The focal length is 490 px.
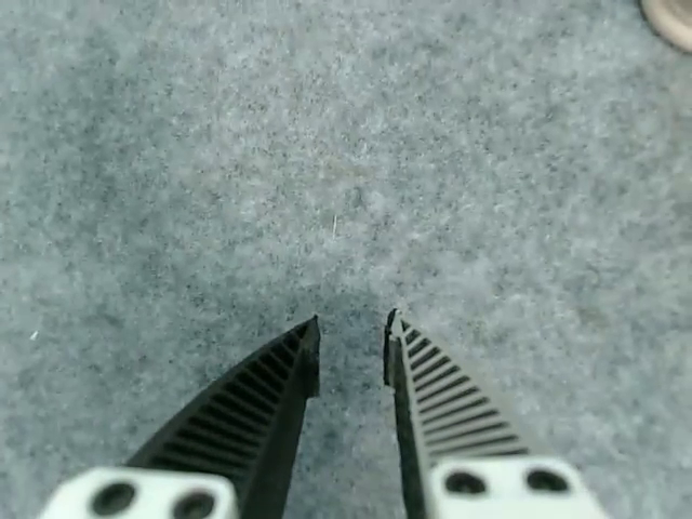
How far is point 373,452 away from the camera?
12.4 centimetres

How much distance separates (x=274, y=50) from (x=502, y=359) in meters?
0.102

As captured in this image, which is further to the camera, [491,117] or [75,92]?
[75,92]

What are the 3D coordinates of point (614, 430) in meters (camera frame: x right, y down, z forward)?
(0.065, 0.041, 0.117)

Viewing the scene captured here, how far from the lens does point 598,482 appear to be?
115mm

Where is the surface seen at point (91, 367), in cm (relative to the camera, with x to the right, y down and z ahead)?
(-7.3, 3.1, 14.1)

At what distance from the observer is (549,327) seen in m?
0.119

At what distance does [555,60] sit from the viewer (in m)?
0.122

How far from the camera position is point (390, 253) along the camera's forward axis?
127 millimetres

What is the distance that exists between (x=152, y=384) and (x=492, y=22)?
13.3cm

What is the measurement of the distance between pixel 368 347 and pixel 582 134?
75 mm

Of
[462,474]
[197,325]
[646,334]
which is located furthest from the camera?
[197,325]

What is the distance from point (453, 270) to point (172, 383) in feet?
0.270

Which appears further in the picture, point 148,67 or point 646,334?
point 148,67

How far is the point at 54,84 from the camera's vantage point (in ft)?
0.490

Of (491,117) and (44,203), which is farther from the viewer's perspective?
(44,203)

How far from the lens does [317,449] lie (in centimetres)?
12.6

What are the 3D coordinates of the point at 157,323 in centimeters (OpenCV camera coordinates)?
(-5.2, 1.8, 13.8)

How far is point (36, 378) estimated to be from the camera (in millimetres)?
145

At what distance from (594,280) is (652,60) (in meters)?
0.055

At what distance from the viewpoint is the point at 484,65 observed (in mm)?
125

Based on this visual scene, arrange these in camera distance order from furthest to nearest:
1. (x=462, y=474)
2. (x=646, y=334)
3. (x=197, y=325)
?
(x=197, y=325), (x=646, y=334), (x=462, y=474)

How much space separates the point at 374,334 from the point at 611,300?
0.057 m
